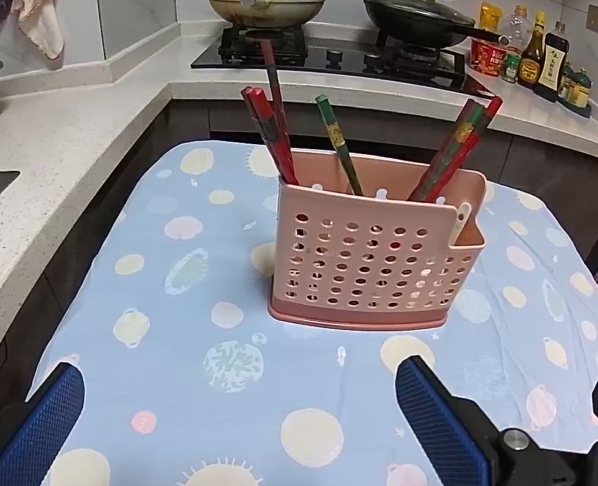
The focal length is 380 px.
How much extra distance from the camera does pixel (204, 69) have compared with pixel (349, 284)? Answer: 45.9 cm.
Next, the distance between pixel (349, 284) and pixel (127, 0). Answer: 86.0 cm.
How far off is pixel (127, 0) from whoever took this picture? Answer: 72.0 cm.
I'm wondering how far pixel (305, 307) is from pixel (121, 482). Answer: 21.9 cm.
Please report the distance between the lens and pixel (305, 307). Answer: 34.8 cm.
